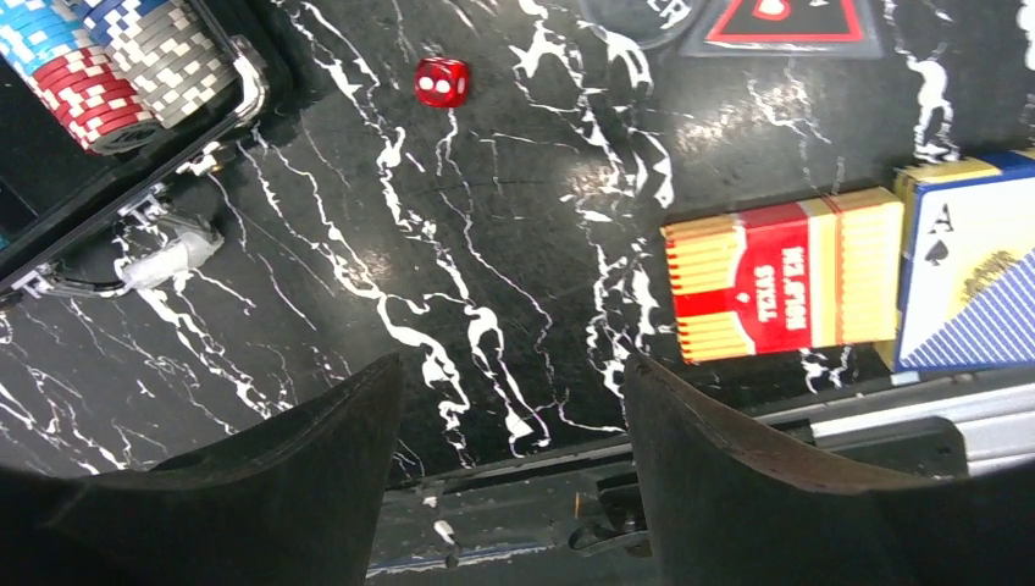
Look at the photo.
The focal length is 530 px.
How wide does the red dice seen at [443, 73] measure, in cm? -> 2.3 centimetres
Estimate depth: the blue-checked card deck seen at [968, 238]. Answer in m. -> 0.206 metres
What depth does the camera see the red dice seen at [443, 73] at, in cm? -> 21.4 centimetres
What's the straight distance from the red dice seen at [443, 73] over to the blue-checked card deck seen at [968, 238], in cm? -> 21.9 centimetres
